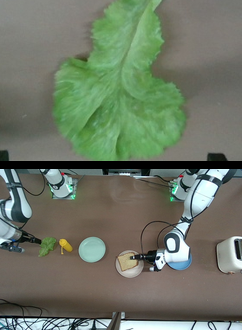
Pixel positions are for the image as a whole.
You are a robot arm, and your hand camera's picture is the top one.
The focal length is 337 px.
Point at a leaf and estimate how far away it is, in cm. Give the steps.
Position in the image: (118, 93)
Edge pixels: (104, 10), (126, 159)
Span in pixels = √((126 - 104)² + (159 - 10)²) = 151 px
Physical span ≈ 14.3 cm
Depth = focal length × physical span / span in pixels = 337 × 14.3 / 151 = 31.9 cm
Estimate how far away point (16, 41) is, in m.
0.29
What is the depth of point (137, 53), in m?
0.27
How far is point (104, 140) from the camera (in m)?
0.30
